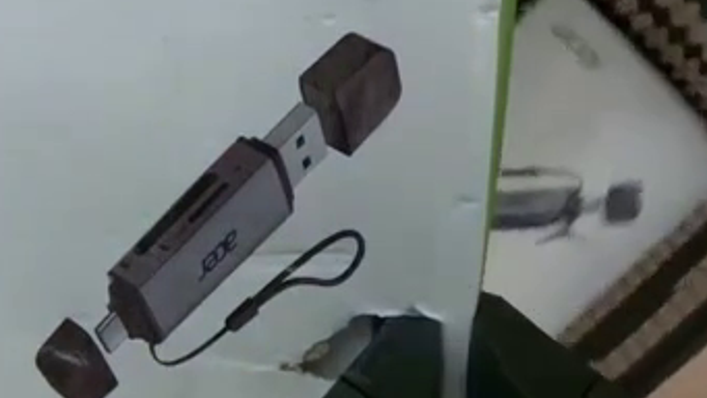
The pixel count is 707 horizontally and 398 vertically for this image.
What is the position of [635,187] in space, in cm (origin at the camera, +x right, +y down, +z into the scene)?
(9.4, -0.4, 21.9)

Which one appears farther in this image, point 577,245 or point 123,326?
point 577,245

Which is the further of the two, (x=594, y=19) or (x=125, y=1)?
(x=594, y=19)

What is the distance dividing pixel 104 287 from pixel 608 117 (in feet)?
0.545

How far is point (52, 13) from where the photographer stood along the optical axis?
9.6 centimetres

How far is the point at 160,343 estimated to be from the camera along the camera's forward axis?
103 mm

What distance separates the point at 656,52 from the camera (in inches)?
8.05

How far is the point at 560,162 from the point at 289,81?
0.147 meters

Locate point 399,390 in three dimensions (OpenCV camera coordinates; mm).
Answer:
(5, 20, 72)

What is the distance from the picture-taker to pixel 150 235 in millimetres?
100

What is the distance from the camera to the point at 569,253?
22.8 cm

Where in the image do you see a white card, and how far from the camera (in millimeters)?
(218, 137), 96 millimeters

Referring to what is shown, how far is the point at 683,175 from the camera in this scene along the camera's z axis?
21.6 cm

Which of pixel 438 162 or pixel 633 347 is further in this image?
pixel 633 347

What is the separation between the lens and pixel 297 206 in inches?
3.77

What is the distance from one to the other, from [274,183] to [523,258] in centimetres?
15.2

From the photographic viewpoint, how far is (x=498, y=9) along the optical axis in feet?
0.286
